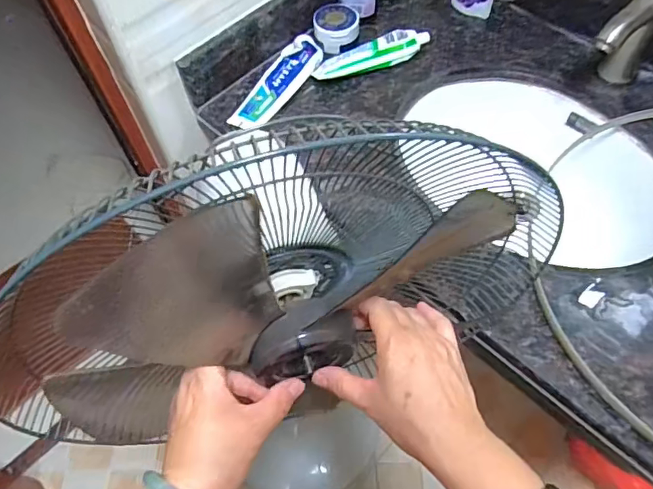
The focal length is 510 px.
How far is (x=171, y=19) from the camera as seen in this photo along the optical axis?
65.1 centimetres

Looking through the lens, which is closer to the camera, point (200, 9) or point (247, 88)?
point (200, 9)

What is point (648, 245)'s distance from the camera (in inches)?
26.30

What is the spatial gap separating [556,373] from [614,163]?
0.369 m

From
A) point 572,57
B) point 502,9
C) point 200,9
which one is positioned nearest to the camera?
point 200,9

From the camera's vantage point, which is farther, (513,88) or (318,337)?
(513,88)

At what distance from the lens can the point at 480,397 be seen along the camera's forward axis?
133.0cm

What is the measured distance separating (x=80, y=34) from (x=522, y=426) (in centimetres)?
128.3

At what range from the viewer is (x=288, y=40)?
79.0 centimetres

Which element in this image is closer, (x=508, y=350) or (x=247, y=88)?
(x=508, y=350)

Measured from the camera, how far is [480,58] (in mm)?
774

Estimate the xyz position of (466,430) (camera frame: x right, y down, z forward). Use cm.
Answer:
(9.3, 12.4, 33.8)

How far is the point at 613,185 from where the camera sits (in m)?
0.725

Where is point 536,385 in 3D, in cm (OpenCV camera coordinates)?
(21.7, 14.6, 52.5)

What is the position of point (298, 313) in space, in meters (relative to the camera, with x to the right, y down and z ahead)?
(-0.025, 0.061, 0.449)

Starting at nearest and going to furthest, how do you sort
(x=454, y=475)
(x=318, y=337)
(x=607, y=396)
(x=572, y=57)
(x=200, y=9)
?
(x=454, y=475) → (x=318, y=337) → (x=607, y=396) → (x=200, y=9) → (x=572, y=57)

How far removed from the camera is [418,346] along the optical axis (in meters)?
0.359

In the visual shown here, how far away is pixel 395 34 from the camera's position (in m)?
0.768

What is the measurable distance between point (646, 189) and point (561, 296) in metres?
0.240

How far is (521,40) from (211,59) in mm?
474

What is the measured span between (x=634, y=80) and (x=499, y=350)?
18.99 inches

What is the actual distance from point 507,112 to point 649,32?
0.220 meters

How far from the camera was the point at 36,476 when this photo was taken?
122.7 centimetres
